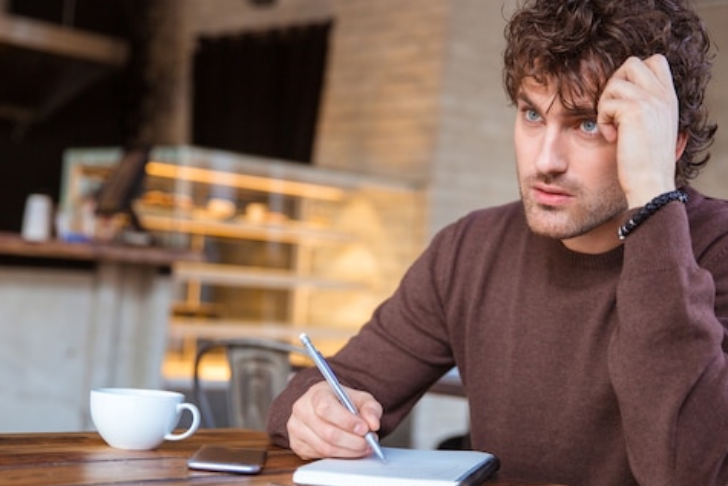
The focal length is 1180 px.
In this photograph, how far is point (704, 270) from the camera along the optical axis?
142cm

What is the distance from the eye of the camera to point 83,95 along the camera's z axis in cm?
929

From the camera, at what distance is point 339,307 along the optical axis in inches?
265

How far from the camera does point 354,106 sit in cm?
741

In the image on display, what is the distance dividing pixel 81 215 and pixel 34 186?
4.15 m

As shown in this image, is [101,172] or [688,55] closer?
[688,55]

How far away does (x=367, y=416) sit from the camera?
5.15 ft

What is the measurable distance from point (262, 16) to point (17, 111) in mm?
2063

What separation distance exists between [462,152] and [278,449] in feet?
18.1

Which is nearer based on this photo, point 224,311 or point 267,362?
point 267,362

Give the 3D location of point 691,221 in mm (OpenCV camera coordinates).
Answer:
(462, -30, 1655)

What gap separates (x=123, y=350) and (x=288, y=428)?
10.5 ft

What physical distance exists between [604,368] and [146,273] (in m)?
3.33

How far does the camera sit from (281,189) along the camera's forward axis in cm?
613

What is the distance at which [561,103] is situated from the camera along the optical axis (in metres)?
1.61

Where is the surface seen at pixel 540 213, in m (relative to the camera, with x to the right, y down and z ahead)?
(0.24, -0.04, 1.61)

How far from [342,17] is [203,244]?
2443 millimetres

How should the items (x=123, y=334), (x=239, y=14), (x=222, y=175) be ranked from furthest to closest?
1. (x=239, y=14)
2. (x=222, y=175)
3. (x=123, y=334)

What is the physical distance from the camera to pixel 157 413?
1.49 meters

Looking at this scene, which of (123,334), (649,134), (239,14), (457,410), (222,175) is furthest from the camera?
(239,14)

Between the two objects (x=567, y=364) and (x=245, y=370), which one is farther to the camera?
(x=245, y=370)

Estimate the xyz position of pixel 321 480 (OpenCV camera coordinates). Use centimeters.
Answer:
(-5, 26, 130)

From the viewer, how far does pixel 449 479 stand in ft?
4.24
